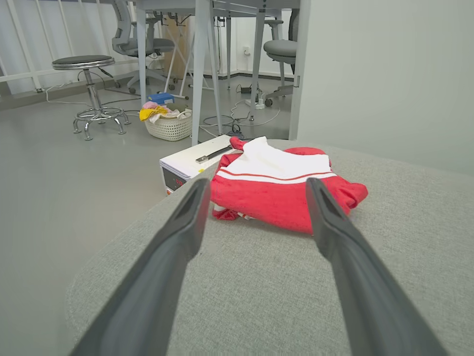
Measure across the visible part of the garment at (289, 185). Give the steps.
True span ≈ 19.0 cm
Edges: (215, 173), (364, 197)
Span in the image = √((364 - 215)² + (197 - 173)²) = 151 px
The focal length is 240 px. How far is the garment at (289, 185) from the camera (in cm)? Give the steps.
Depth = focal length × true span / span in the image = 240 × 19.0 / 151 = 30.2 cm
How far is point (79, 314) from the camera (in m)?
0.238
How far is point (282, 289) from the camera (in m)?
0.233
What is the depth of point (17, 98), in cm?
209.1
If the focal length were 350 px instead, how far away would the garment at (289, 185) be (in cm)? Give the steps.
Depth = focal length × true span / span in the image = 350 × 19.0 / 151 = 44.0 cm
